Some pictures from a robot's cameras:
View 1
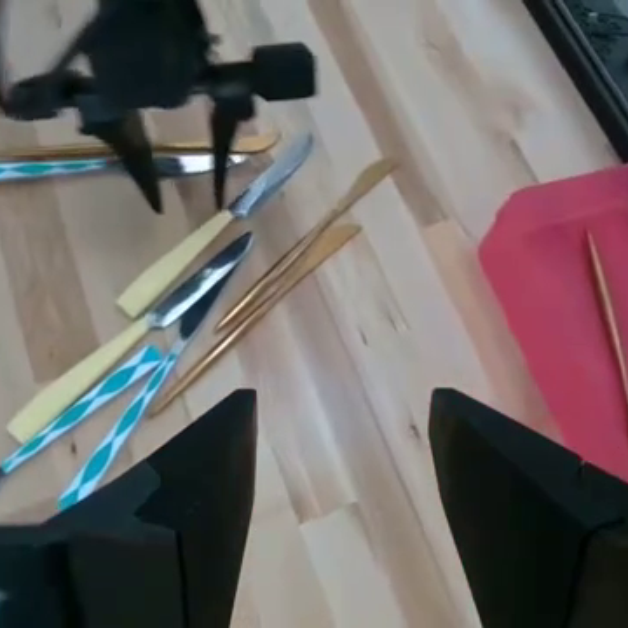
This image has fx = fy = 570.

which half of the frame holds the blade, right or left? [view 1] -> left
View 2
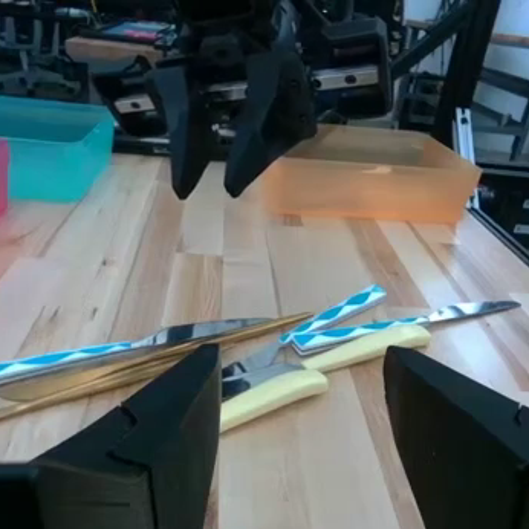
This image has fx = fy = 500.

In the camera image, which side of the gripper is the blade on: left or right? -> right
